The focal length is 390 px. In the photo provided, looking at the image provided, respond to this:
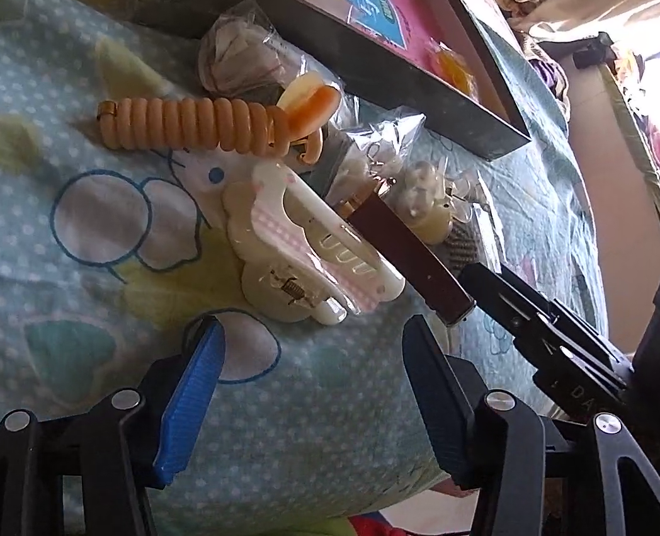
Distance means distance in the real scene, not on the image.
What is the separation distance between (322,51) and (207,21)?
53 mm

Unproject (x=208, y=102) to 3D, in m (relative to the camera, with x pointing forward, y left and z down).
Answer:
(0.109, 0.038, -0.051)

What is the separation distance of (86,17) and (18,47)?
2.7 centimetres

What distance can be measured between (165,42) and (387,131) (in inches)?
3.98

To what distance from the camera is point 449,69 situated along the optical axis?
0.273 m

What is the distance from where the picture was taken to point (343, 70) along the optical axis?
0.168 meters

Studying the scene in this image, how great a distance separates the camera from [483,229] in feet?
0.696

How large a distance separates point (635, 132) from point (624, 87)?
31.3cm

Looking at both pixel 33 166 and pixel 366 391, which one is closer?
pixel 33 166

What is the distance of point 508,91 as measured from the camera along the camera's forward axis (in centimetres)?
29.0

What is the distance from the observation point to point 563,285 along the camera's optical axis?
34.9cm

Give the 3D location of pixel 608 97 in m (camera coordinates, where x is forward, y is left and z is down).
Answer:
(1.418, -1.396, -0.793)

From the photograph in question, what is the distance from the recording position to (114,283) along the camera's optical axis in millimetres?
102

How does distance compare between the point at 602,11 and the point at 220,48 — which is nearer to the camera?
the point at 220,48

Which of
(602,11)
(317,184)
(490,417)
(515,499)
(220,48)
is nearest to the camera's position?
(515,499)

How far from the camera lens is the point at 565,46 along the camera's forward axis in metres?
1.483

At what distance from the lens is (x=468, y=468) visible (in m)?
0.067

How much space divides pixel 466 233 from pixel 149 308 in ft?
0.545

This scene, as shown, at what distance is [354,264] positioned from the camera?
0.462 ft

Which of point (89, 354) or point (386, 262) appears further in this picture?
point (386, 262)

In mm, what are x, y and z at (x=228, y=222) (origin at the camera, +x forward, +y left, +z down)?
(127, 34, -15)

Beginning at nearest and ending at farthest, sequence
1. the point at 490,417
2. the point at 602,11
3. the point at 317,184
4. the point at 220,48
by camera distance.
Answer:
the point at 490,417 → the point at 220,48 → the point at 317,184 → the point at 602,11

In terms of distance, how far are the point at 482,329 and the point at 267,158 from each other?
0.177 meters
